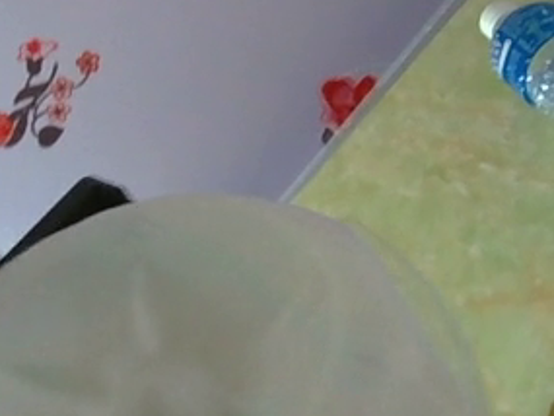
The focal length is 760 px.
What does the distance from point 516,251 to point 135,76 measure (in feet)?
1.149

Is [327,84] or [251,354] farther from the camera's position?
[327,84]

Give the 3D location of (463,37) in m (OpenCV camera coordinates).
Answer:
(0.158, -0.145, 0.639)

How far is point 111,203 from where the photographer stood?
0.150 m

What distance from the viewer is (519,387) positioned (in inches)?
18.75

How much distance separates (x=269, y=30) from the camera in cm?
68.7

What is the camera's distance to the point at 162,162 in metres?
0.714

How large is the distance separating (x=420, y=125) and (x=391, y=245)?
0.353ft

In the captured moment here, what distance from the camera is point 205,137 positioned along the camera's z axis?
71.9 centimetres

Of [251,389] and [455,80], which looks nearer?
[251,389]

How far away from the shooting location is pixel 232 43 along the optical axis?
0.680 meters

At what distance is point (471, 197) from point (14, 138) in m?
0.383

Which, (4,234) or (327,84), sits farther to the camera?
(327,84)

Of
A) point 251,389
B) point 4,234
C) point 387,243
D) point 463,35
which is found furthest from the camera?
point 4,234

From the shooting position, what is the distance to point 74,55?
629mm

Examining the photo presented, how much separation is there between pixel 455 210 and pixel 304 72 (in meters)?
0.231

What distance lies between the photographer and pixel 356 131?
26.85 inches

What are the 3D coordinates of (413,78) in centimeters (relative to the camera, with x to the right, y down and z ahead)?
(11.9, -11.4, 66.1)

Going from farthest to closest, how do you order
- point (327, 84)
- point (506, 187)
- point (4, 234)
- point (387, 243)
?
point (327, 84)
point (4, 234)
point (387, 243)
point (506, 187)

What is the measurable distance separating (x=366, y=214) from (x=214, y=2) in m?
0.226

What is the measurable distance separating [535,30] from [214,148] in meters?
0.331

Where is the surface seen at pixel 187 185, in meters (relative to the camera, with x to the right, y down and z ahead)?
(-0.087, -0.023, 0.738)

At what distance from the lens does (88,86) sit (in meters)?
0.648
